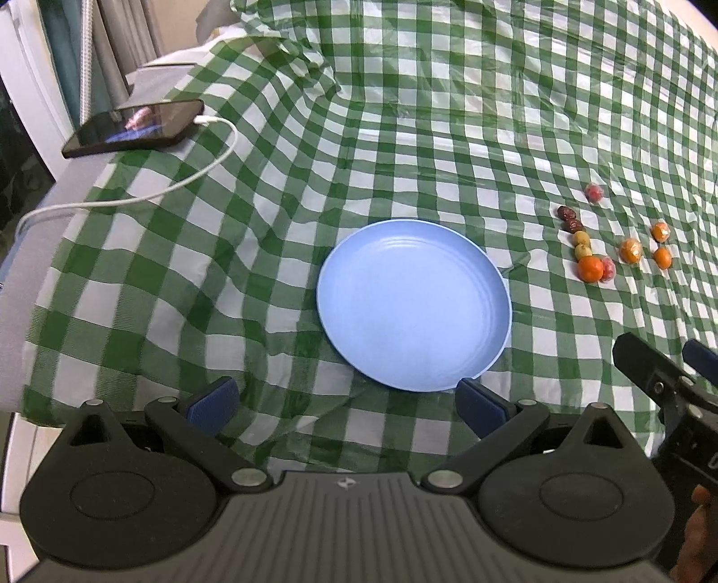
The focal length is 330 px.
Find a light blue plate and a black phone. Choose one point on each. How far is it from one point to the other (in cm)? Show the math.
Light blue plate: pixel (412, 302), depth: about 34.5 cm
Black phone: pixel (151, 126), depth: about 25.0 cm
Offset across the image: about 31.0 cm
Depth offset = 34.5 - 25.0 = 9.5 cm
Straight-line distance = sqrt(offset across the image^2 + depth offset^2) = sqrt(31.0^2 + 9.5^2) = 32.4 cm
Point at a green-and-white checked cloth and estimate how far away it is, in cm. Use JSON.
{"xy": [470, 116], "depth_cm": 51.1}
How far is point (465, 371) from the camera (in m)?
0.300
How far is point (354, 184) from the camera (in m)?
0.441
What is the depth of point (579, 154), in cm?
47.5
